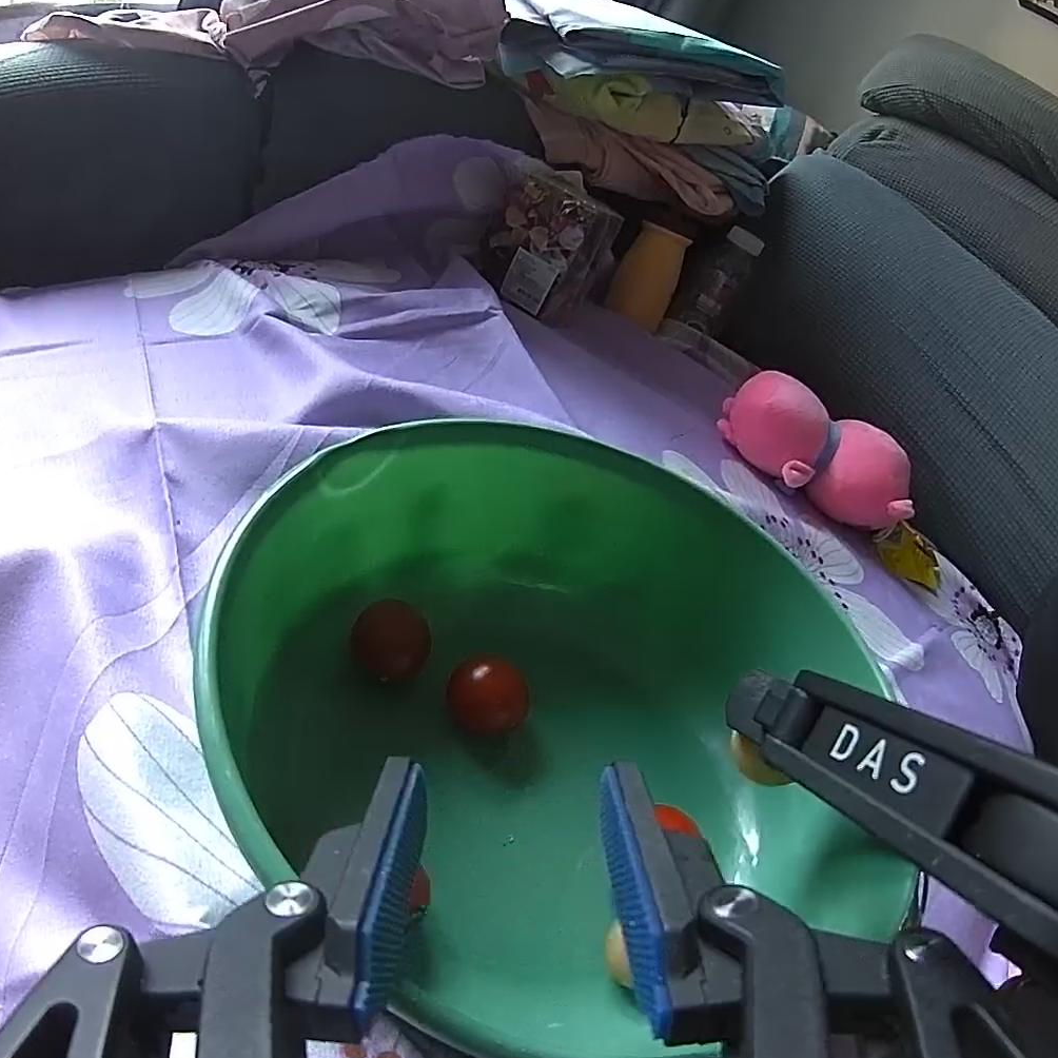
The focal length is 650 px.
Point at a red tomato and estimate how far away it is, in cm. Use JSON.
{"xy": [487, 694], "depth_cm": 20.8}
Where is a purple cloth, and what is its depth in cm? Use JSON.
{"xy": [31, 586], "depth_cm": 16.5}
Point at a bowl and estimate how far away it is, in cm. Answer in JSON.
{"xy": [551, 552], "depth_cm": 25.4}
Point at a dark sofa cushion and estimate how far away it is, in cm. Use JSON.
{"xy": [862, 300], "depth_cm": 56.4}
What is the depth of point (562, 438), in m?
0.22
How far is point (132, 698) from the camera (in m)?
0.15
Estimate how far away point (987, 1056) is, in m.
0.05
